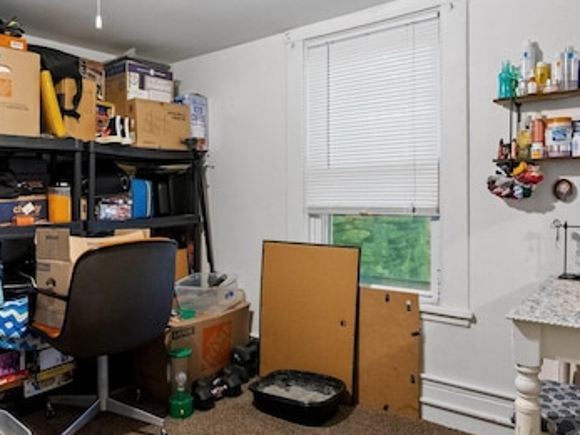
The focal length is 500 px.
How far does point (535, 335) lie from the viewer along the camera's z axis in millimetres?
1617

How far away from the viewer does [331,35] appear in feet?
10.2

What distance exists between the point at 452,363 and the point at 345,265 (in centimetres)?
76

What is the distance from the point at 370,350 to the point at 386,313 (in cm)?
24

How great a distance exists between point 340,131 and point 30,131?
1.80 metres

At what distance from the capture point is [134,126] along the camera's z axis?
3.12 meters

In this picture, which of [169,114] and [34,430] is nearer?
[34,430]

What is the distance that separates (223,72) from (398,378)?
91.8 inches

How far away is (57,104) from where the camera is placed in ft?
8.67

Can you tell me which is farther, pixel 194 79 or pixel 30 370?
pixel 194 79

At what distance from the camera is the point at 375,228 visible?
3.12 metres

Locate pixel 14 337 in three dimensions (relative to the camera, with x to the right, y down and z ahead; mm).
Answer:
(-1361, 589, 2287)

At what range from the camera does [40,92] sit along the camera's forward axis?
2.58m

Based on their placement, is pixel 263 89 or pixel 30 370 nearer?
pixel 30 370

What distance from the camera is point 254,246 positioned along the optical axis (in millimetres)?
3467

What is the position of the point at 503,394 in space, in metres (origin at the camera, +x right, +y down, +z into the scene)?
(1.03, 0.86, 2.62)

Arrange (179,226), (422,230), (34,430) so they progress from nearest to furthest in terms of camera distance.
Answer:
(34,430) → (422,230) → (179,226)

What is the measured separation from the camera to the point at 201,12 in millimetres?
2856

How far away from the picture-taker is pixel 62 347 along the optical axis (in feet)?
6.89

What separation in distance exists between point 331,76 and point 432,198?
3.18 ft

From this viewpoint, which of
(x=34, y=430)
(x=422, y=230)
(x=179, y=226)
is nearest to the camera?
(x=34, y=430)

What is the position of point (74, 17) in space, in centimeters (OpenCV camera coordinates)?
(-129, -119, 282)

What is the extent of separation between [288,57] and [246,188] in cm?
91
